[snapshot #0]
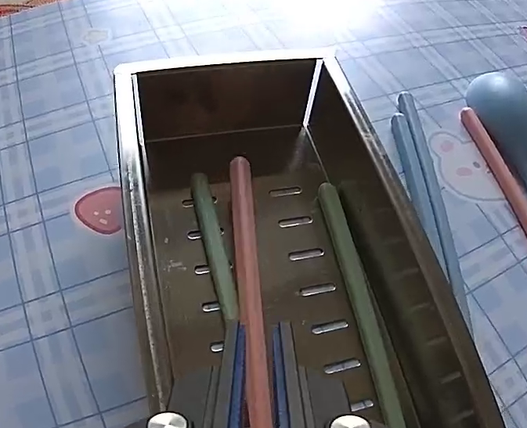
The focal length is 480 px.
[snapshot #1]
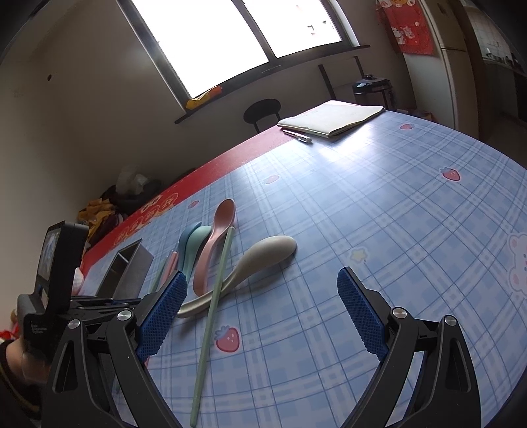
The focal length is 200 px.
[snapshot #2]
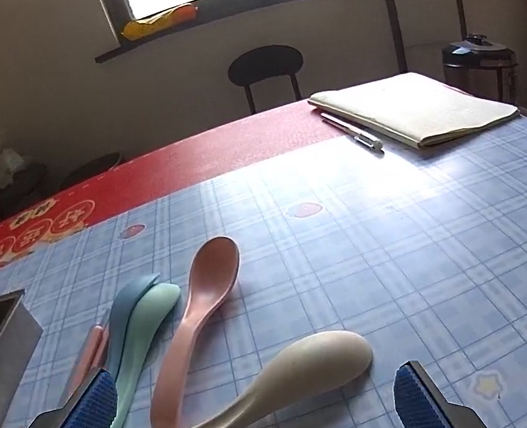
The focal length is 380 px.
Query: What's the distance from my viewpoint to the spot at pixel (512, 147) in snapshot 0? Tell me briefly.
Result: 0.233 m, roughly.
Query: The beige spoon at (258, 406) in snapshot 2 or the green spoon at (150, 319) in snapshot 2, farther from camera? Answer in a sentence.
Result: The green spoon is further.
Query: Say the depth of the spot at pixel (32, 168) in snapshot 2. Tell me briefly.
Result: Depth: 1.079 m.
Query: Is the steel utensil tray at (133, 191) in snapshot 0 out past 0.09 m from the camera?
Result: Yes
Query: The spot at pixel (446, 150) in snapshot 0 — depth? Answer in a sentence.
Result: It's about 0.240 m away.
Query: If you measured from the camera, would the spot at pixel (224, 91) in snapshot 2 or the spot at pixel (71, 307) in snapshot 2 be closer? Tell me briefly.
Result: The spot at pixel (71, 307) in snapshot 2.
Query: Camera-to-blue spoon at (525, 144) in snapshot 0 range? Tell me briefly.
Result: Maybe 0.229 m.
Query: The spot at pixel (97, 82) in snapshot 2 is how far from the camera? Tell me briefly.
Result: Estimated at 1.165 m.
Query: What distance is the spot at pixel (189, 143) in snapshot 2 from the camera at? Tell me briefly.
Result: Around 0.590 m.
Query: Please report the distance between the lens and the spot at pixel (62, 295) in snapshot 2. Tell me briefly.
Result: 0.320 m from the camera.
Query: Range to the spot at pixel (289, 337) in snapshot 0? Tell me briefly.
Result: About 0.111 m.
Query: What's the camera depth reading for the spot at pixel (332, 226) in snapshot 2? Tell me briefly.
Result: Somewhere near 0.297 m.
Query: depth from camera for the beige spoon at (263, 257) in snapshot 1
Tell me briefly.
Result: Roughly 0.190 m.
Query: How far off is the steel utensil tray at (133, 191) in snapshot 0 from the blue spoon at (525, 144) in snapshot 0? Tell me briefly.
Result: Somewhere around 0.200 m.
